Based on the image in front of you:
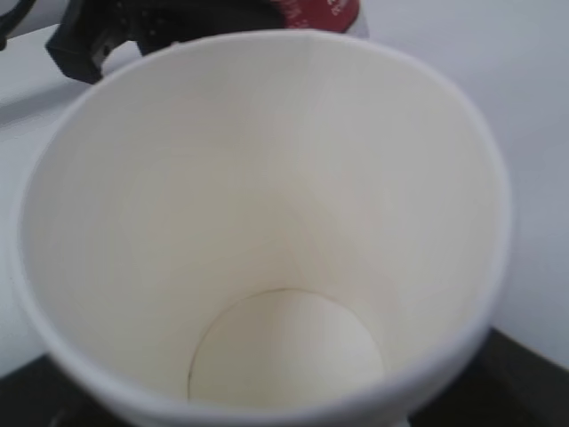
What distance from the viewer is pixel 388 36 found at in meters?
0.453

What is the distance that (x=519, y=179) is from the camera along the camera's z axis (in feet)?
0.820

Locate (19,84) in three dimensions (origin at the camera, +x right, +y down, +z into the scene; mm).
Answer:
(-320, -134, 526)

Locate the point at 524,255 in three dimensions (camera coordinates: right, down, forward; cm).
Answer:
(11.3, 2.8, 20.8)

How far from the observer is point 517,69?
347mm

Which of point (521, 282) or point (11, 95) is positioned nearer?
point (521, 282)

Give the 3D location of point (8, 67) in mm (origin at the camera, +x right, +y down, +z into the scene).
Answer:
(-367, -172, 580)

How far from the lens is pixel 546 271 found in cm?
20.0

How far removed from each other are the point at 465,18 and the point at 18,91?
1.640ft

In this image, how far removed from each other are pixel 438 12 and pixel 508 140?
0.835 ft

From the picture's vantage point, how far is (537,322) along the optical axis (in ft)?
0.595

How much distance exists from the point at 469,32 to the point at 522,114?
159 mm

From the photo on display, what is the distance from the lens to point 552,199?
0.765ft

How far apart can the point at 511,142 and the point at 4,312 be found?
1.029ft

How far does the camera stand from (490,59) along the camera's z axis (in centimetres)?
37.1

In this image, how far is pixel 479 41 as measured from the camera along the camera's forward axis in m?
0.402

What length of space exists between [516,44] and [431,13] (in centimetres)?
12.1

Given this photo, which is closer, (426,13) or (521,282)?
(521,282)

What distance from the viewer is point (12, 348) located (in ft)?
0.722

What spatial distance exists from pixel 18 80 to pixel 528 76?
55.3 centimetres
